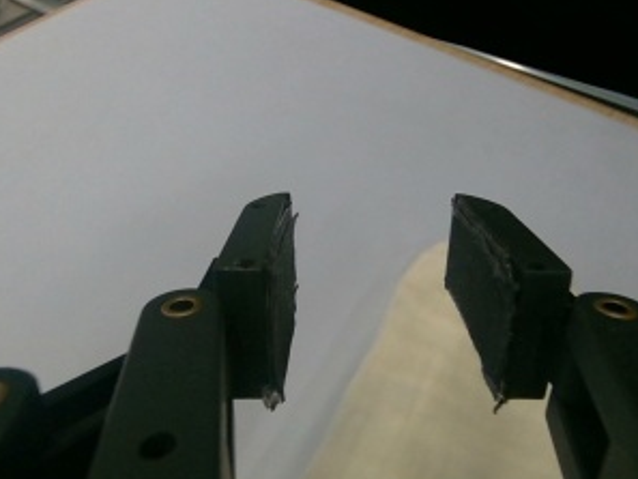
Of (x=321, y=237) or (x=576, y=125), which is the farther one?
(x=576, y=125)

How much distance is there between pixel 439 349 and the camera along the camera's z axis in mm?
171

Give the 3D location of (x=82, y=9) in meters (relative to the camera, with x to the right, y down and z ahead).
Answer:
(-0.152, -0.148, 0.308)

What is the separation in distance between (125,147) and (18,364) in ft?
0.37

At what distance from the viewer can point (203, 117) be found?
247mm

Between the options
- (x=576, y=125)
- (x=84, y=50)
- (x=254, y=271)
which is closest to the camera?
(x=254, y=271)

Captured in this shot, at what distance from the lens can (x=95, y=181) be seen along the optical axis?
0.726ft

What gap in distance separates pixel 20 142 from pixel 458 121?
222 millimetres

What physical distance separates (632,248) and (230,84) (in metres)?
0.22

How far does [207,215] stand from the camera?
8.19 inches

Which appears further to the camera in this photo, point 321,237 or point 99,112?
point 99,112

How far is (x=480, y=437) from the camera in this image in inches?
6.02

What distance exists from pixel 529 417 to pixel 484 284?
95 mm

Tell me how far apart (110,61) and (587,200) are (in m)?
0.27

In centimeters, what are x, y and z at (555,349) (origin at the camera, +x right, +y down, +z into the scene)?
(4.0, 1.9, 7.7)

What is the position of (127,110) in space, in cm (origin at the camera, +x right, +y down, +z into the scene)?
(-10.0, -6.8, 25.0)

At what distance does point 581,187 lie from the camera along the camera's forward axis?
218 millimetres

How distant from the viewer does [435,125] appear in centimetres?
24.3

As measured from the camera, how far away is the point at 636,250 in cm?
19.7

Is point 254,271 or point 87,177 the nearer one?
point 254,271

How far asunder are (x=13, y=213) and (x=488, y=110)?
9.34 inches

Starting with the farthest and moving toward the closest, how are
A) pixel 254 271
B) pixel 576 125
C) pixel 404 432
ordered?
1. pixel 576 125
2. pixel 404 432
3. pixel 254 271

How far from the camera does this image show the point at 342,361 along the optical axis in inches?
6.63
